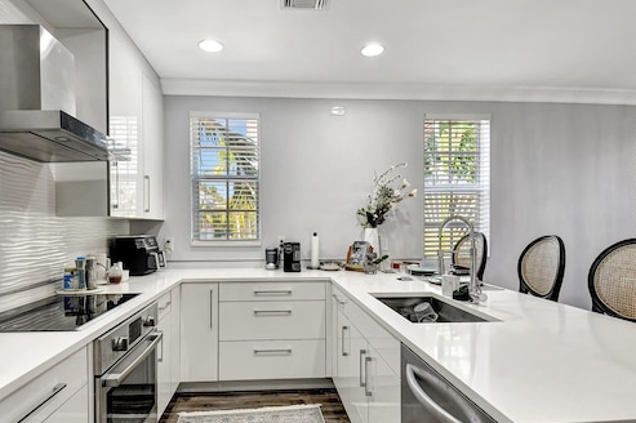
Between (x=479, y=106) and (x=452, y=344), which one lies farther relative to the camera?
(x=479, y=106)

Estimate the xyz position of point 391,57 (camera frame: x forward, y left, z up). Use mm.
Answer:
(2955, -526, 1124)

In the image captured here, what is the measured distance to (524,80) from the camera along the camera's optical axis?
3557mm

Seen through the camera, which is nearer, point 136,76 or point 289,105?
point 136,76

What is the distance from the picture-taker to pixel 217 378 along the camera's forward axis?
2778 millimetres

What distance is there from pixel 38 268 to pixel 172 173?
1.58m

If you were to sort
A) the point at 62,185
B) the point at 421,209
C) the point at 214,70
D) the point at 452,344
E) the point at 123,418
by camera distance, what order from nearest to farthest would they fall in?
1. the point at 452,344
2. the point at 123,418
3. the point at 62,185
4. the point at 214,70
5. the point at 421,209

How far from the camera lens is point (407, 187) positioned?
3653 millimetres

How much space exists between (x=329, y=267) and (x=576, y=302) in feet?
7.83

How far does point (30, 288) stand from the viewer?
1.84 m

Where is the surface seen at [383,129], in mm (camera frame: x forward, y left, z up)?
(3671, -587, 744)

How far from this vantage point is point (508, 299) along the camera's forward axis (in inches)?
77.8

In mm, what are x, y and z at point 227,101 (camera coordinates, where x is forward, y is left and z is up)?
(3448, 805, 971)

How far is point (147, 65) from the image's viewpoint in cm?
289

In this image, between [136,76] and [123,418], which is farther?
[136,76]

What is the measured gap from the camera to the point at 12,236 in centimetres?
173

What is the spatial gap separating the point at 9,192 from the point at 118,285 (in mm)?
914

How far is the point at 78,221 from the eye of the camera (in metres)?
2.38

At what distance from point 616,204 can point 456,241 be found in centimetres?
159

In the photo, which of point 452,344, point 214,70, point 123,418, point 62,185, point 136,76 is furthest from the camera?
point 214,70

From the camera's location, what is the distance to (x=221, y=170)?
3.46 m

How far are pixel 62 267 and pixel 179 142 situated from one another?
1543 mm

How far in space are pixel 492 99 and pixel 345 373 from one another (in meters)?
2.82
